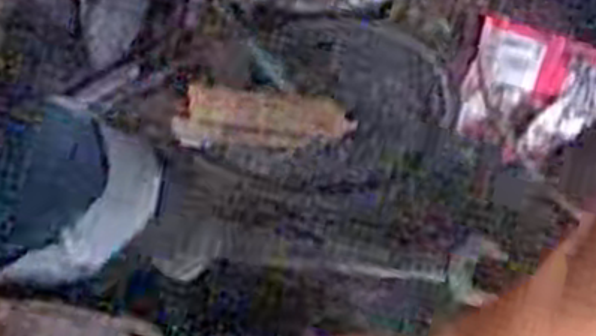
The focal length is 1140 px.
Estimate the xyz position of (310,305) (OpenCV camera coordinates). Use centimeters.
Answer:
(0.9, 9.5, 79.5)

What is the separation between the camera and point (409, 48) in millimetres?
828

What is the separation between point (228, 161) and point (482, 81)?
0.626 feet

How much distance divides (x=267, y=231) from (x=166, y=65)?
0.450ft

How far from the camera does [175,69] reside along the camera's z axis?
2.682ft

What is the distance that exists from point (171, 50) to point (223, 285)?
0.170 metres

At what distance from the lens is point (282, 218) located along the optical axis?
0.810m

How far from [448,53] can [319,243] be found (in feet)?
0.547

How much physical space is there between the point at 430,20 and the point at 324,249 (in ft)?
0.605

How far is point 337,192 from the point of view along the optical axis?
2.672 feet

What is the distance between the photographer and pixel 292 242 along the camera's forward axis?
0.807 m

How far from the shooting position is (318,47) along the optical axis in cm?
83.1

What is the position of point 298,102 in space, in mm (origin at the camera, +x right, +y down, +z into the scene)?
(0, -47, 826)

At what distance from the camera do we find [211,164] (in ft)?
2.661

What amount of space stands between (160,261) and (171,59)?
0.470 ft

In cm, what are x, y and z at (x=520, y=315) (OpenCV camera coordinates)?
(5.9, 4.0, 30.3)

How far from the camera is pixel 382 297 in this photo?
79.2cm

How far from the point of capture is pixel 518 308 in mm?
305
